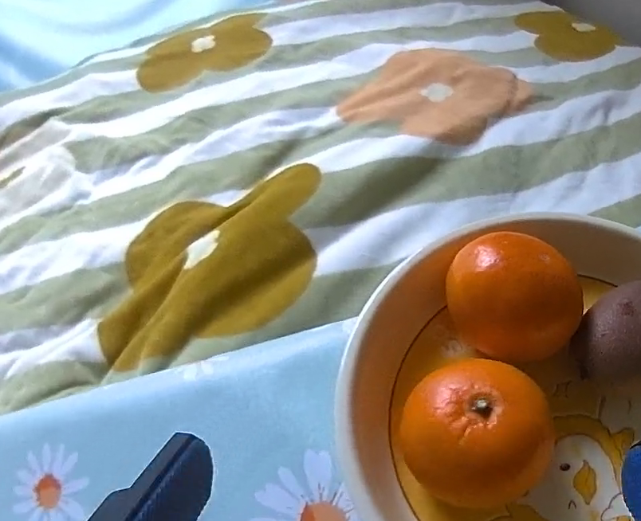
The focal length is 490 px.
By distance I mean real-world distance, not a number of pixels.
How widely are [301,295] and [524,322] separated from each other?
315 millimetres

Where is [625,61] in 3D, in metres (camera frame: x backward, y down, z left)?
(-0.682, -0.362, -0.506)

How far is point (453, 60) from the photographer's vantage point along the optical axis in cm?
74.0

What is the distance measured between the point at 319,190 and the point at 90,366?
31.8 centimetres

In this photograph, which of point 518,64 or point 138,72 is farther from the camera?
point 138,72

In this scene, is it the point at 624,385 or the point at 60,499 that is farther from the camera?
the point at 60,499

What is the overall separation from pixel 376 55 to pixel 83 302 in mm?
595

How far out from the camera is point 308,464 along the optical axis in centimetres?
19.9

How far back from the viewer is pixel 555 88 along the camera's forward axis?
0.674m

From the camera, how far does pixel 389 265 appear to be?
19.48 inches

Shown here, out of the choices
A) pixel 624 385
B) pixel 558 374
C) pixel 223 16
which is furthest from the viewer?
pixel 223 16

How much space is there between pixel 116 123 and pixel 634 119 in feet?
2.673

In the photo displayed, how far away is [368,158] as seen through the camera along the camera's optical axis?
576mm

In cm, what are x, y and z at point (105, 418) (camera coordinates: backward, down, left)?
(-22.8, 7.8, 11.5)

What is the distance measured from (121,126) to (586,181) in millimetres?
705

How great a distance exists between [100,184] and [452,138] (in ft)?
1.659

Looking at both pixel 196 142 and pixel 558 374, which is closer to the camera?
pixel 558 374

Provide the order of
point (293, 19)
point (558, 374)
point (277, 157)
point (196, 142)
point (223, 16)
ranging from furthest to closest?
point (223, 16) → point (293, 19) → point (196, 142) → point (277, 157) → point (558, 374)

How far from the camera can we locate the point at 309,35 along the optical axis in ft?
2.788

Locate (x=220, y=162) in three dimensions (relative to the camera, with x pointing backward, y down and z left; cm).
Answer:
(-65.1, -13.2, 13.8)

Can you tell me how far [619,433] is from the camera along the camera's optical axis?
0.175 meters

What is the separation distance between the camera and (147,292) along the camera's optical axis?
52.4 cm

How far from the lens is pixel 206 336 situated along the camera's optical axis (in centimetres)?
46.5
